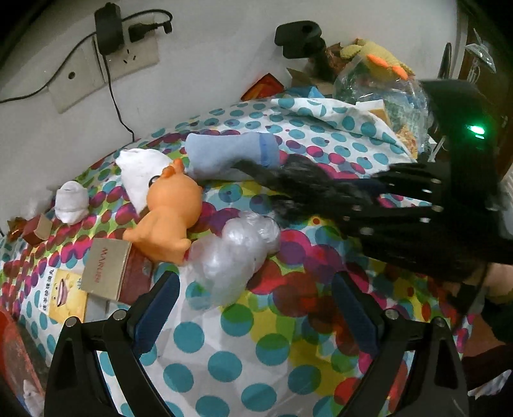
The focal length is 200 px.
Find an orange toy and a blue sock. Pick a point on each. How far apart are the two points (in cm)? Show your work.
Orange toy: at (170, 212), depth ≈ 13.2 cm
Blue sock: at (228, 154), depth ≈ 17.9 cm
Gap across the image ≈ 6.6 cm
Depth gap = 17.9 - 13.2 = 4.7 cm
Total distance = √(gap across the image² + depth gap²) = √(6.6² + 4.7²) = 8.1 cm
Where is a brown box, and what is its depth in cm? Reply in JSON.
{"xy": [106, 269], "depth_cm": 10.5}
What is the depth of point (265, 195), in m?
0.194
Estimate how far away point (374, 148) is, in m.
0.244
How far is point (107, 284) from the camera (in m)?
0.100
